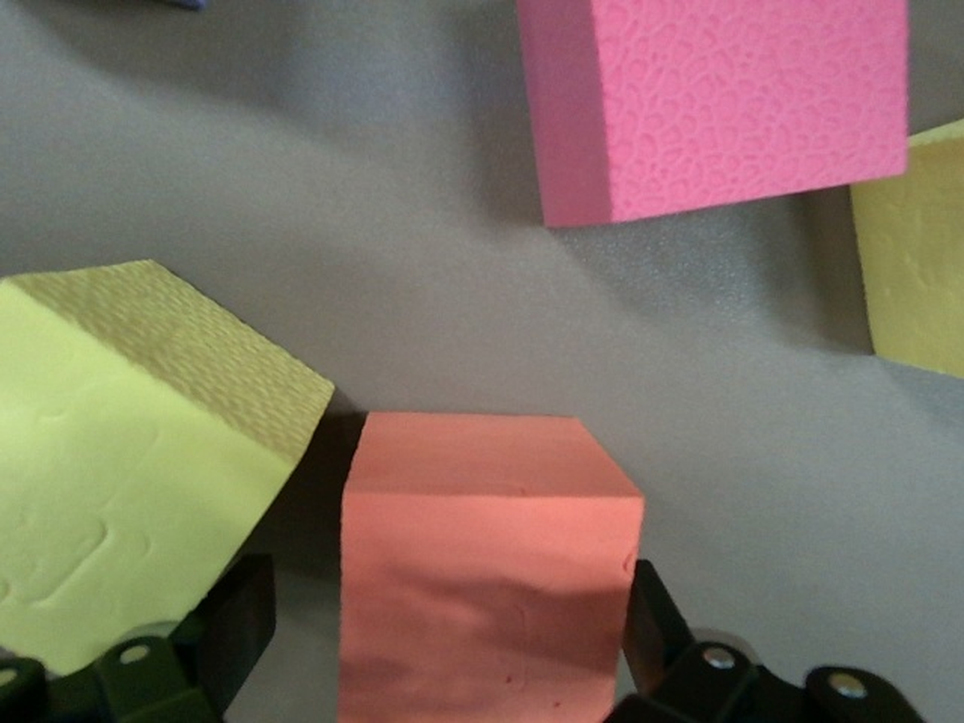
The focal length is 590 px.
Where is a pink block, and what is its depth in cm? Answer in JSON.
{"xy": [490, 527], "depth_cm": 11.9}
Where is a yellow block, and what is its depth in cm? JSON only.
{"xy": [158, 422], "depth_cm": 10.4}
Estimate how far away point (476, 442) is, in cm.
14.9
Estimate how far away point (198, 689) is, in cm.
9.1
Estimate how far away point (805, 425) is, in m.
0.185
